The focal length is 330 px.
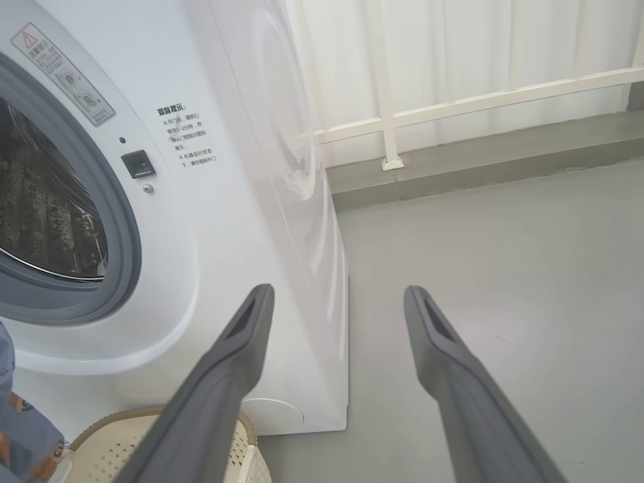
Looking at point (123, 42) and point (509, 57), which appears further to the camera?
point (509, 57)

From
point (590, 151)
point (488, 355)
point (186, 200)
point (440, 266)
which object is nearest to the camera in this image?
point (186, 200)

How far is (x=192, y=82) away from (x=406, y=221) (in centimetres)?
87.3

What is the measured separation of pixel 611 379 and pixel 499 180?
2.460 ft

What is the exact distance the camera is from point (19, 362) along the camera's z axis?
17.50 inches

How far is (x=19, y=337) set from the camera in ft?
1.441

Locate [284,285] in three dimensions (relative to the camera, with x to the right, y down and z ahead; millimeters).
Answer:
(-39, 45, 338)

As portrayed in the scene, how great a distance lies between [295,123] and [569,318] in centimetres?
60.0

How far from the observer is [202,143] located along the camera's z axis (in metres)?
0.267

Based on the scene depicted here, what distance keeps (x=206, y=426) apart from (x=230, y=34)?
31.4 cm

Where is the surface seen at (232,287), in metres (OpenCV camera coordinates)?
(-0.094, 0.048, 0.343)

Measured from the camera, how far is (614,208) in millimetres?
829

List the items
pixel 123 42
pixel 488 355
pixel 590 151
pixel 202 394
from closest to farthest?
pixel 202 394 → pixel 123 42 → pixel 488 355 → pixel 590 151

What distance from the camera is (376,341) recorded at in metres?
0.660

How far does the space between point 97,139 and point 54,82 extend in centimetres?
4.9

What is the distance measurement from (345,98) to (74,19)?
1031 millimetres

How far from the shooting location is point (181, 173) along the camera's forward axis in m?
0.280

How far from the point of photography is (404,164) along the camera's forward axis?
122.9 centimetres

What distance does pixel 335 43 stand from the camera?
108.2cm

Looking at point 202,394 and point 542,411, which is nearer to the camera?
point 202,394

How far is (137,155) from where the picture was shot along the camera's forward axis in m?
0.293

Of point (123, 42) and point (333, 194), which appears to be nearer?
point (123, 42)

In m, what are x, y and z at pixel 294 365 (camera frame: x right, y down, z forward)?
(-0.035, 0.157, 0.407)
